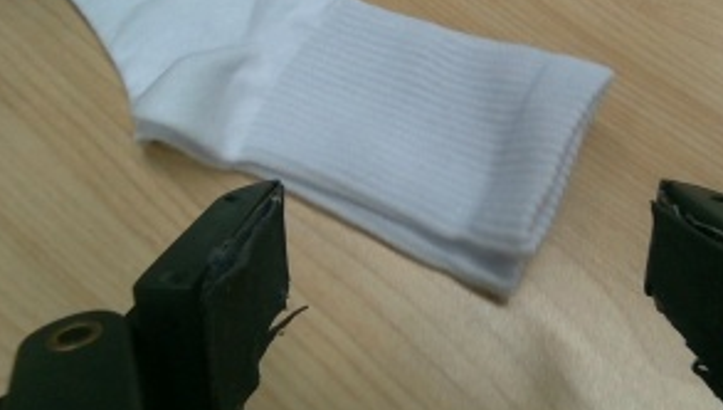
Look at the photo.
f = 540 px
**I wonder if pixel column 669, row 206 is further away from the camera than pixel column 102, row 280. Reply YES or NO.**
NO

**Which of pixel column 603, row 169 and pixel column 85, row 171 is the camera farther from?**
pixel column 85, row 171

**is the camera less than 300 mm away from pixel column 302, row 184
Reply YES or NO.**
YES

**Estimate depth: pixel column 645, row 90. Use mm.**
177 mm

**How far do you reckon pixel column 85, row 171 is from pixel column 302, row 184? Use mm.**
78 mm

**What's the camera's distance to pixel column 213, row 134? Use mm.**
179 mm

